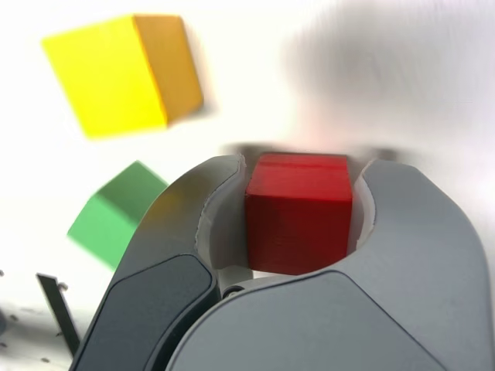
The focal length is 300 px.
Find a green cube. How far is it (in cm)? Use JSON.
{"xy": [107, 222], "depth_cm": 14.7}
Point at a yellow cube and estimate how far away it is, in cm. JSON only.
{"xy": [124, 69], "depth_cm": 10.7}
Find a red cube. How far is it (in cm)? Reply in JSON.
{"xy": [298, 206], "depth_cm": 11.4}
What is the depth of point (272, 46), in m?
0.129
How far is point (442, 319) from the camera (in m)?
0.052
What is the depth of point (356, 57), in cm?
12.5
